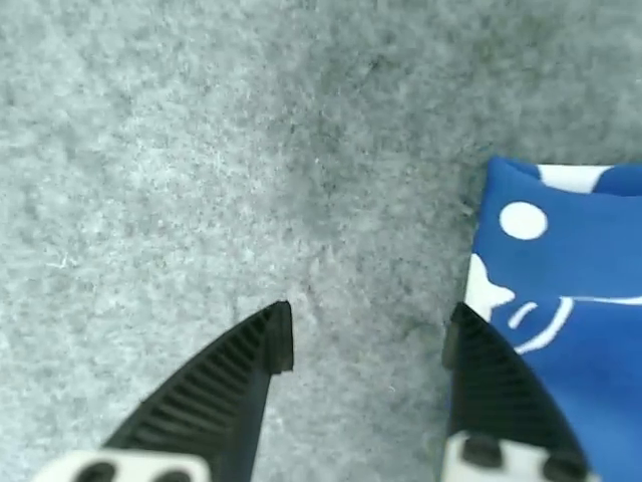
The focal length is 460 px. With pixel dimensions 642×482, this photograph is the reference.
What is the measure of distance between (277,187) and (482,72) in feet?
0.200

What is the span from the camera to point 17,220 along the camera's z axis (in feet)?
0.429

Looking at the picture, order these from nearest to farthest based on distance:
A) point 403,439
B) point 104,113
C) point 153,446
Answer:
point 153,446, point 104,113, point 403,439

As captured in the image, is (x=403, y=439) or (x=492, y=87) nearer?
(x=492, y=87)

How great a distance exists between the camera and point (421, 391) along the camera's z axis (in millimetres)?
168

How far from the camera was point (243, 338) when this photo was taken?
0.112 m

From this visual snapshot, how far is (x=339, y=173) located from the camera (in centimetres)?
12.8

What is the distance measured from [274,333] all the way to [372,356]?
54 mm

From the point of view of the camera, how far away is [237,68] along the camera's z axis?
0.372 feet

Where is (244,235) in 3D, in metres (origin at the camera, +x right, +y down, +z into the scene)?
(-0.020, -0.001, 0.136)

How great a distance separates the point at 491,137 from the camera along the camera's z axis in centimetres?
12.4

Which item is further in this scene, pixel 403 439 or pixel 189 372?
pixel 403 439

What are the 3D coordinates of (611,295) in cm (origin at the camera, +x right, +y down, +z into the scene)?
(9.2, 1.8, 14.1)

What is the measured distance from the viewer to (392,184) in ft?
0.426

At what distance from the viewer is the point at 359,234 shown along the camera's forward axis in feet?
0.449

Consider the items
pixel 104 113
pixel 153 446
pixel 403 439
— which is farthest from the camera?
pixel 403 439

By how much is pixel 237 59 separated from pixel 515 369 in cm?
9.6

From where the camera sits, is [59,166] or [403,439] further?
[403,439]

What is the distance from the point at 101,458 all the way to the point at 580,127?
0.134 m

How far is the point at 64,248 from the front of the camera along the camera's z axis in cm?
13.6

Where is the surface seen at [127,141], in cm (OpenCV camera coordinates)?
(-4.8, -2.5, 12.0)

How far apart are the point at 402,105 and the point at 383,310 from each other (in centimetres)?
6.6

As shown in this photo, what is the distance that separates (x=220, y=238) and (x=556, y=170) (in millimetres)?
97
